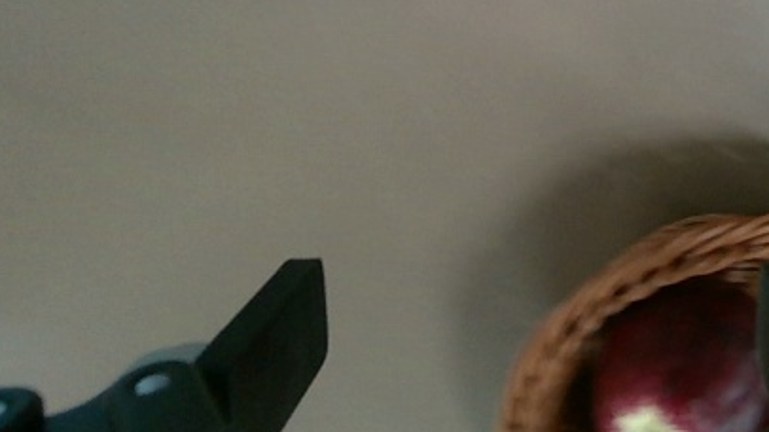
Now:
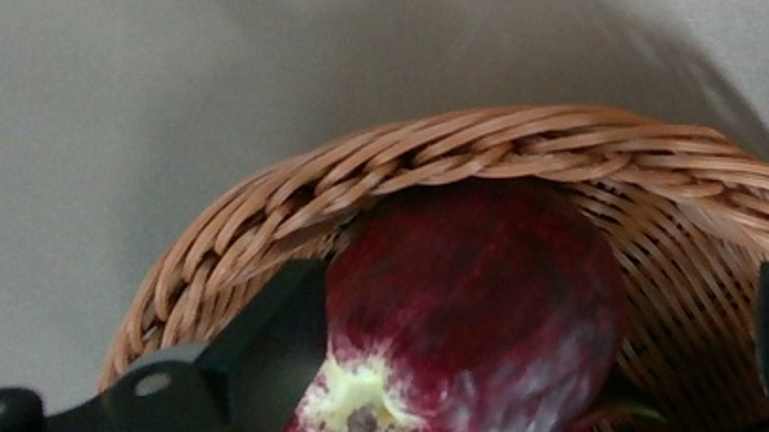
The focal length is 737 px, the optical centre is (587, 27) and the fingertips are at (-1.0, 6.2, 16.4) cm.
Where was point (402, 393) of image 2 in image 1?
[667, 421]
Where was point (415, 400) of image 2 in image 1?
[676, 422]
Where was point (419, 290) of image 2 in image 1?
[654, 361]
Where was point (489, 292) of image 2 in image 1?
[692, 351]
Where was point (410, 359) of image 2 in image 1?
[664, 402]
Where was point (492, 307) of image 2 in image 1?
[696, 359]
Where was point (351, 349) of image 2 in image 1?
[627, 407]
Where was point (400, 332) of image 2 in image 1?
[653, 389]
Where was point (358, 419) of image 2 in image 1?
out of view
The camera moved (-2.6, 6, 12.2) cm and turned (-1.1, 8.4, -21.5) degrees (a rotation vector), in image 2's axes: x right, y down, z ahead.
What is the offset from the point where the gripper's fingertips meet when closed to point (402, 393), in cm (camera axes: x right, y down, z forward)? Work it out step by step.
In image 1: (667, 421)
Lens distortion: small, but the shift is too small to rely on once the turn is undone
Depth ≈ 16.8 cm
Right of the camera = (x - centre x) * depth / focal length = (402 - 587) * 16.8 / 737 = -4.2 cm
Down from the camera = (y - centre y) * depth / focal length = (393 - 27) * 16.8 / 737 = 8.3 cm
From the fingertips = (right, down, depth) - fingertips = (-4.2, 8.3, 16.8) - (-1.0, 6.2, 16.4) = (-3.2, 2.1, 0.4) cm
Between the fingers? no
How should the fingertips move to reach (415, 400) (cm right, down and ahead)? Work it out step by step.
In image 1: (676, 422)
Lens distortion: small
With the camera's turn undone = (676, 422) rotated by (1.1, -8.4, 21.5) degrees = (422, 392)
Disparity in y = 392 - 400 = -8 px, too small to triangulate
Depth ≈ 16.8 cm
Right of the camera = (x - centre x) * depth / focal length = (415 - 587) * 16.8 / 737 = -3.9 cm
Down from the camera = (y - centre y) * depth / focal length = (400 - 27) * 16.8 / 737 = 8.5 cm
From the fingertips = (right, down, depth) - fingertips = (-3.9, 8.5, 16.8) - (-1.0, 6.2, 16.4) = (-2.9, 2.3, 0.4) cm
Between the fingers? no
